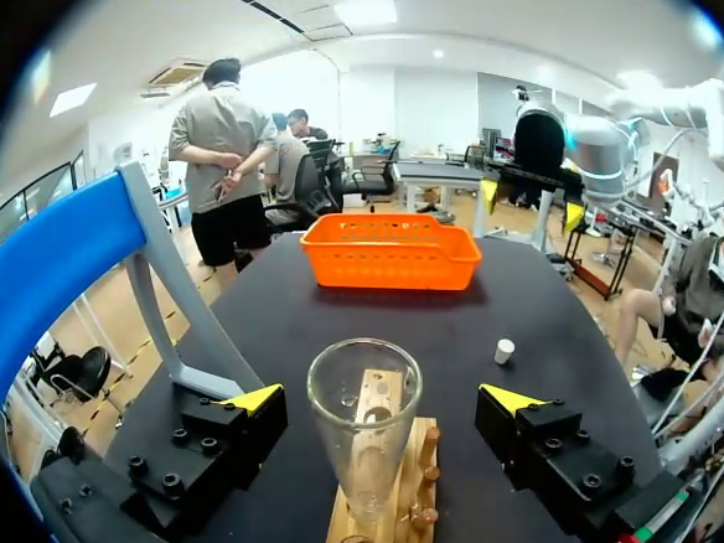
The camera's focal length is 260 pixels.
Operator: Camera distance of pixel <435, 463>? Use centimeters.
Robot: 18.0
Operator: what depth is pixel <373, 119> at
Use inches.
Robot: 172.9
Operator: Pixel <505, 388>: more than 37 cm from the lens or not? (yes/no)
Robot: no
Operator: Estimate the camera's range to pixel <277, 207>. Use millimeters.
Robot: 1684
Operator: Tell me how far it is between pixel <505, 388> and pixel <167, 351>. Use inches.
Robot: 16.1
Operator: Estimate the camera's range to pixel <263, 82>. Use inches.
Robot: 162.7
